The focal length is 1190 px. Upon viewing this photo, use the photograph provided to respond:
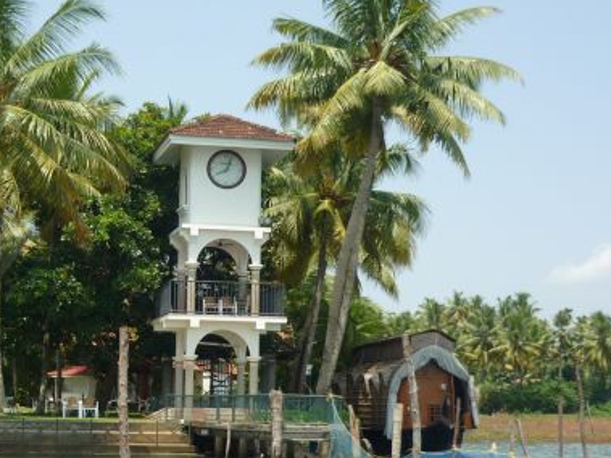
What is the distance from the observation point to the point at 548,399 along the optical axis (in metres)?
75.1

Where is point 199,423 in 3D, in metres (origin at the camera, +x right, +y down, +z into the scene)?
(-3.18, 5.85, 35.71)

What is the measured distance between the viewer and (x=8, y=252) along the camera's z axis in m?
43.8

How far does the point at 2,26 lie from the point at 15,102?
7.59 ft

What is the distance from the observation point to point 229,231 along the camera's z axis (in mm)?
38745

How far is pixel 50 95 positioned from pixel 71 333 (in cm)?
893

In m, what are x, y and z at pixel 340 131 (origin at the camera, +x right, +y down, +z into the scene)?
(1.06, -2.96, 36.77)

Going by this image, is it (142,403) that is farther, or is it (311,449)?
(142,403)

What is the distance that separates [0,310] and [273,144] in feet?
36.3

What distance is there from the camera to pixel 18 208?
120 feet

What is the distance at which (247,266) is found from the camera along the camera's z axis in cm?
3993

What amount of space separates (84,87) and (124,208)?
14.4 feet

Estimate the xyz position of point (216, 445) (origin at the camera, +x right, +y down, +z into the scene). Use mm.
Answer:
(-2624, 6462, 35378)

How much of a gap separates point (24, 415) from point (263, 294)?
9.21 m

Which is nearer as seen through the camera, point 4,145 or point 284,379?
point 4,145

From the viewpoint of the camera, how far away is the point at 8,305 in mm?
40183

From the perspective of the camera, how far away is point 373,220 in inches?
1688

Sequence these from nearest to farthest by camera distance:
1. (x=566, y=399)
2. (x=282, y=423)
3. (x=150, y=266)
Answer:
(x=282, y=423) → (x=150, y=266) → (x=566, y=399)

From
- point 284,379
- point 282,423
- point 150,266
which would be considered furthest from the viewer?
point 284,379

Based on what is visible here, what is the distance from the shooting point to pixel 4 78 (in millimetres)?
35527

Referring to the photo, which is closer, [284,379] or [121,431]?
[121,431]

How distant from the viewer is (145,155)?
42012mm

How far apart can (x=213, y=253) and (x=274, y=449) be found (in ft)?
40.4
